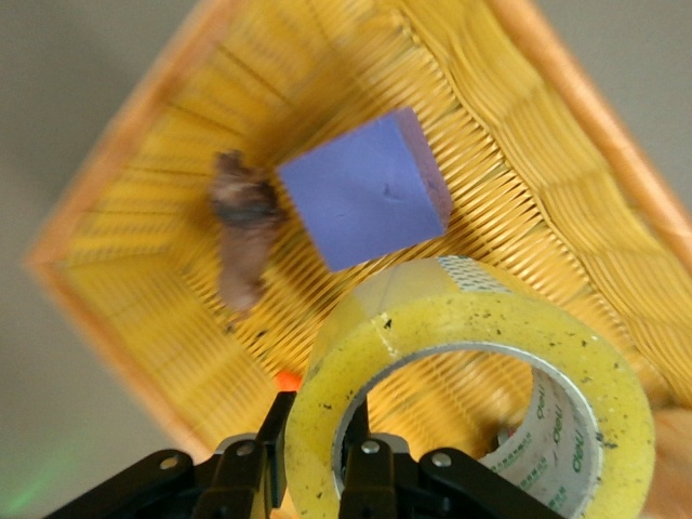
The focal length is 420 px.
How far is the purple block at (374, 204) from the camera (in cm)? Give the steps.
True size ≈ 5.7 cm
Edges: (343, 135), (396, 250)
Apparent size = √((396 − 343)² + (250 − 135)²) = 127 px
Distance from the camera = focal length × true size / apparent size = 420 × 5.7 / 127 = 18.9 cm
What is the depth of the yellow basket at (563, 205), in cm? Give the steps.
True size ≈ 31.3 cm
Edges: (37, 245), (660, 181)
Apparent size = √((660 − 37)² + (245 − 181)²) = 626 px
Distance from the camera = focal length × true size / apparent size = 420 × 31.3 / 626 = 21.0 cm
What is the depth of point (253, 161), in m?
0.261
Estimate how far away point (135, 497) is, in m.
0.096
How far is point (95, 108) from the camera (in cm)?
28.2
